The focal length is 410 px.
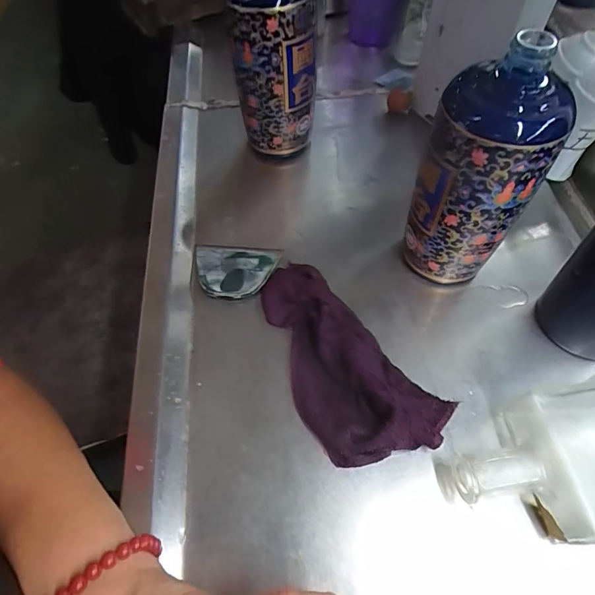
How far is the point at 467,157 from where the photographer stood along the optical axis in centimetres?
26.3

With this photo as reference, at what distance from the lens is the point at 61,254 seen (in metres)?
1.19

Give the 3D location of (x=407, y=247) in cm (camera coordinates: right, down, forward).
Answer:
(9.9, -4.5, 36.7)

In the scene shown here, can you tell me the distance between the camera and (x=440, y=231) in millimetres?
320

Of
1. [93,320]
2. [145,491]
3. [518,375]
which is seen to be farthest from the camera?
[93,320]

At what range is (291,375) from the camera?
326 mm

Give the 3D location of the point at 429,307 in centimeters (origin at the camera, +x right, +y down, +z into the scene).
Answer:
(11.8, 0.9, 36.5)

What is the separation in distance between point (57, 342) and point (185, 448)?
92.3 centimetres

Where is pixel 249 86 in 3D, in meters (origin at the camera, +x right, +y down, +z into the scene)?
(-0.050, -0.218, 0.419)

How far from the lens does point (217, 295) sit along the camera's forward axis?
0.37m

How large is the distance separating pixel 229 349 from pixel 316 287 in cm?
9.1

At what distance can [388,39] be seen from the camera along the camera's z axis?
0.61 meters

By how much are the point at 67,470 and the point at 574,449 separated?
31.5 cm

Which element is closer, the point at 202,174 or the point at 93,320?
the point at 202,174

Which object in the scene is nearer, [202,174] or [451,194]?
[451,194]

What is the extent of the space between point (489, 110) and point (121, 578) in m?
0.34

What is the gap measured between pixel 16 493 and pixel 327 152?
0.43 metres

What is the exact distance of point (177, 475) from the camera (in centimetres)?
29.0

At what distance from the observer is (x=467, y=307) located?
0.36m

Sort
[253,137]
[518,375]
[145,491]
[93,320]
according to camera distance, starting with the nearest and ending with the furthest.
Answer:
[145,491] → [518,375] → [253,137] → [93,320]

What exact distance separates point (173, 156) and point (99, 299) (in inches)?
30.36

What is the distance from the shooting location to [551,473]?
0.837ft

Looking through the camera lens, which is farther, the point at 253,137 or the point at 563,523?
the point at 253,137
